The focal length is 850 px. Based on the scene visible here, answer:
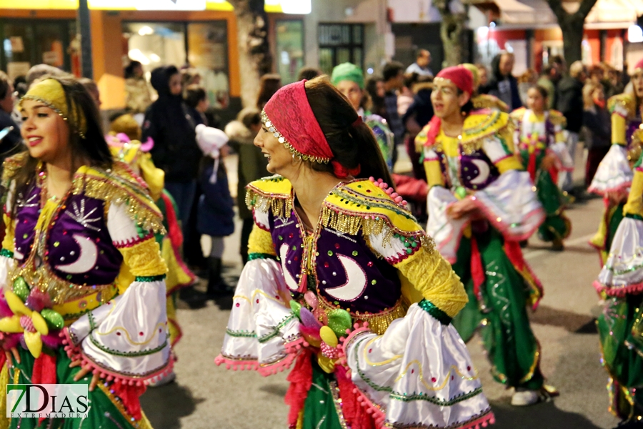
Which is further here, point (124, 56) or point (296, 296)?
point (124, 56)

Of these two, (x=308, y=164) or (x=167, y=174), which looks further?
(x=167, y=174)

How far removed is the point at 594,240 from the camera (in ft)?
20.3

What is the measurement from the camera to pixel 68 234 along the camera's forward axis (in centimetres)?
333

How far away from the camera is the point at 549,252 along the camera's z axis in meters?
9.62

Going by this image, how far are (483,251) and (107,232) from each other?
253 cm

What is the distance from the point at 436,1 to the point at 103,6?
23.4 ft

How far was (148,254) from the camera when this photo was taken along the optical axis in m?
3.36

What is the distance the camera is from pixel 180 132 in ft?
25.2

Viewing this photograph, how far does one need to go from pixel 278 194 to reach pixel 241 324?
517 mm

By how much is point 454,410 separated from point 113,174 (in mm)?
1659

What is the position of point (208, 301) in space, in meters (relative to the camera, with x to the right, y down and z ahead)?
(-1.04, 0.80, 7.79)

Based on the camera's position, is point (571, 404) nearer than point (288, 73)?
Yes

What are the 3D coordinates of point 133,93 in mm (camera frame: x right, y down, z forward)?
(-2262, -1461, 10211)

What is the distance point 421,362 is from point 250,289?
0.77 meters

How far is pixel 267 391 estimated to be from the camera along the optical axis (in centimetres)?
554

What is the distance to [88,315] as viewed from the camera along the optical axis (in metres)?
3.31

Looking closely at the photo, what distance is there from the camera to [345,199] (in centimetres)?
284

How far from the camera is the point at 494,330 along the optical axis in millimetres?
5125

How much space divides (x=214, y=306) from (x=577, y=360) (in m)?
3.21

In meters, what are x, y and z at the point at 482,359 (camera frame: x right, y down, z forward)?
(1.17, 1.05, 6.12)

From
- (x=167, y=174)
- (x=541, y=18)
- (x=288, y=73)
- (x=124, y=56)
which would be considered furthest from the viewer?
(x=541, y=18)

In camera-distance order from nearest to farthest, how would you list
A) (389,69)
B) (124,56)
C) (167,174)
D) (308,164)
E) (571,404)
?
(308,164), (571,404), (167,174), (389,69), (124,56)
